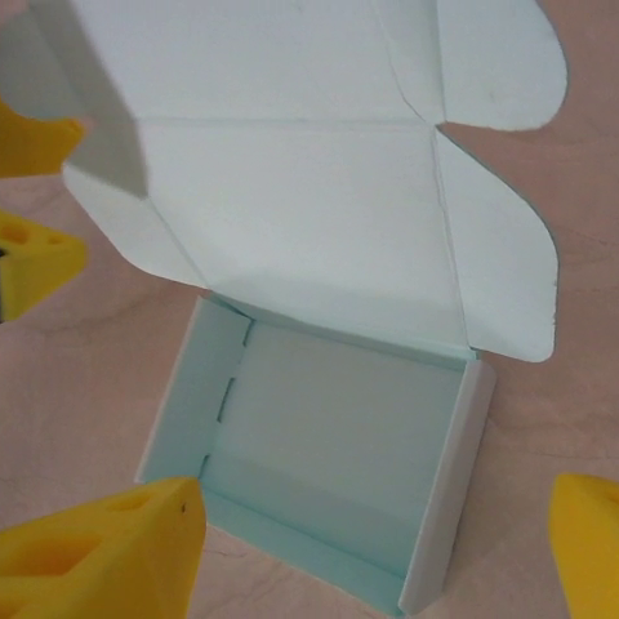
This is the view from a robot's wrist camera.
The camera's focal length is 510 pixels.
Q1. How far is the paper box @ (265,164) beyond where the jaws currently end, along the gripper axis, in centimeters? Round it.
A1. About 11 centimeters.

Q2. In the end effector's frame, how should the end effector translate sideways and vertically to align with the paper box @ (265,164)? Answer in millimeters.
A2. Left: 37 millimeters / up: 41 millimeters.

